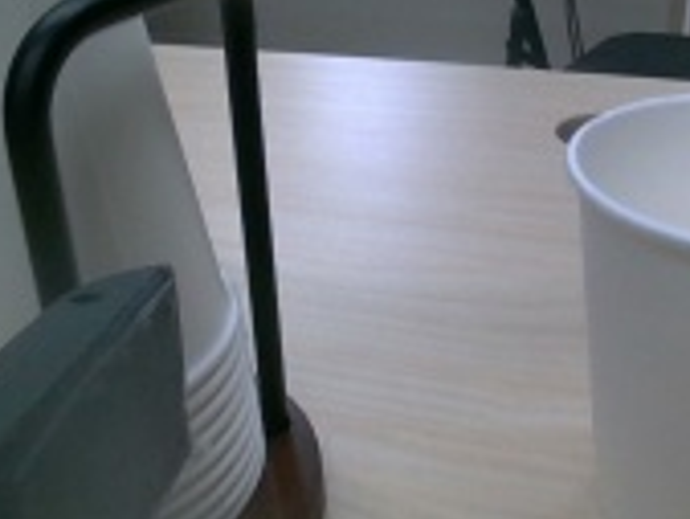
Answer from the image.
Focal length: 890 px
distance camera the point at (238, 488)

around 7.9in

At what distance from the camera does the point at (398, 427) appear?

around 9.6in

How far is the point at (91, 55) to the point at (238, 488)?

around 3.9in

The point at (312, 345) or the point at (202, 145): which one is nearer the camera?

the point at (312, 345)

